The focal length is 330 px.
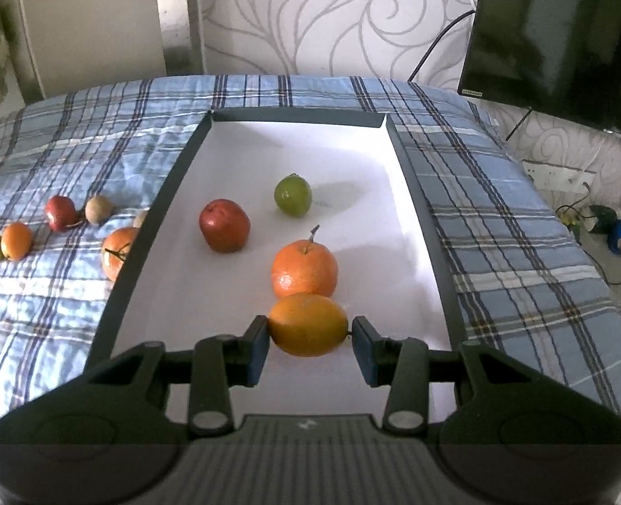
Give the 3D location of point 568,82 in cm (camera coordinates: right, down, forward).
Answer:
(52.2, -33.6, 45.5)

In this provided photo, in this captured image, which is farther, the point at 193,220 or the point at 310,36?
the point at 310,36

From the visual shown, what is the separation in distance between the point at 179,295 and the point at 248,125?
18.2 centimetres

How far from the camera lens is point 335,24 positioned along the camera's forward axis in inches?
18.79

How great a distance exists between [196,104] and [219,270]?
0.275 metres

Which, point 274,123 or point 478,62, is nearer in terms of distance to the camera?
point 274,123

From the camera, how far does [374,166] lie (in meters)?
0.294

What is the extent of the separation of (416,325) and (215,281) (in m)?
0.127

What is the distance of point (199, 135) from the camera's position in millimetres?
270

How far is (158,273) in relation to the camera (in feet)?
0.632

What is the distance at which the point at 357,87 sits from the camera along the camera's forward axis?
0.417 metres

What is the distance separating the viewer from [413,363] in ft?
0.260

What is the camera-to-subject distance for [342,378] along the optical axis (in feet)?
0.552

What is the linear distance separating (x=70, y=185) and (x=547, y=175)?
1.021m

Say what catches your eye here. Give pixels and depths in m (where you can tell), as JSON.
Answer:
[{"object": "stem", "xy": [313, 233]}, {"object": "small orange", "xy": [308, 324], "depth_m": 0.133}, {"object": "red apple", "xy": [225, 225], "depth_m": 0.204}, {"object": "grey tray", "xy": [160, 202], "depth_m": 0.204}]

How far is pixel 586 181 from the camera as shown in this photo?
744mm

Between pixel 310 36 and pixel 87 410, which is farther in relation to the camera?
pixel 310 36

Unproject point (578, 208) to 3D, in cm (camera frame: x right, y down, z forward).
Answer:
(87.1, -13.3, 82.2)
